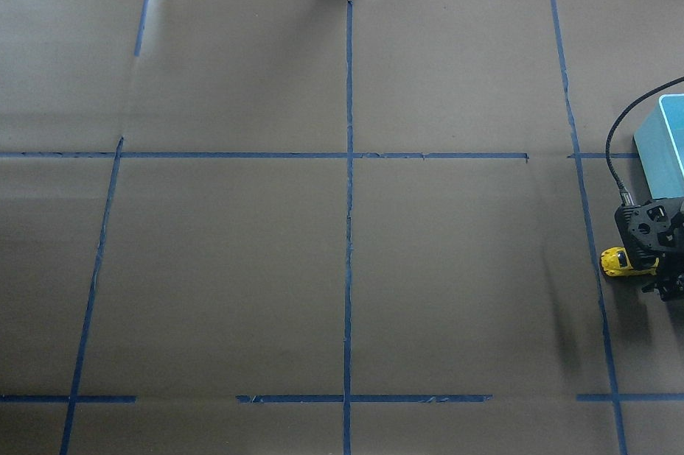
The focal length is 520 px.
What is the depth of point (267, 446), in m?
0.733
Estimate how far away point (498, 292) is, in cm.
81.7
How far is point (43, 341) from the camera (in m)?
0.782
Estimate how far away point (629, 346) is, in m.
0.789
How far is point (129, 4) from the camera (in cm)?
101.1
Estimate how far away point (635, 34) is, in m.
0.989
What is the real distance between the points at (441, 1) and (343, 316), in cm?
64.9
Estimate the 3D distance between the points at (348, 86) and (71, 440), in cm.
71.2
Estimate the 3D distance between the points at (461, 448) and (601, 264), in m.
0.361
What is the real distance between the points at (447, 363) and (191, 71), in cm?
68.5
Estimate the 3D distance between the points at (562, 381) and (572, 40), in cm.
63.1
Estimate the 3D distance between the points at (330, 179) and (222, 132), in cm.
21.2
